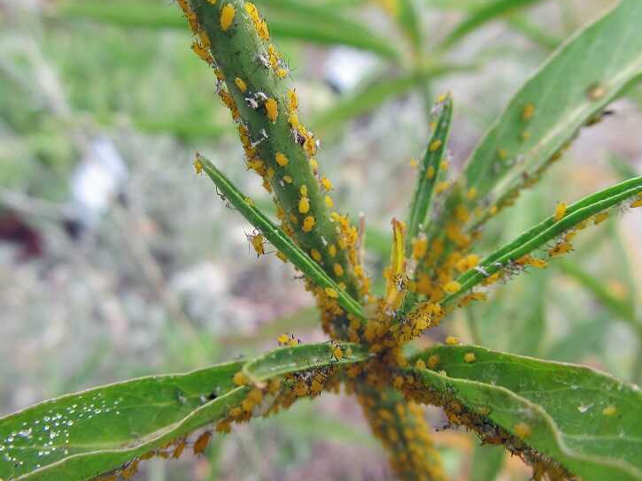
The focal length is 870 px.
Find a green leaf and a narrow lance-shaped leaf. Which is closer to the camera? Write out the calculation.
Green leaf: pixel (280, 21), depth ≈ 15.3 cm
Narrow lance-shaped leaf: pixel (560, 228), depth ≈ 9.0 cm
Depths: 9.0 < 15.3
Closer to the camera: narrow lance-shaped leaf
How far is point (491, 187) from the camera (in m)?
0.104
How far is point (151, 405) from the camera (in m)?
0.091
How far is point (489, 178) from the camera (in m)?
0.104
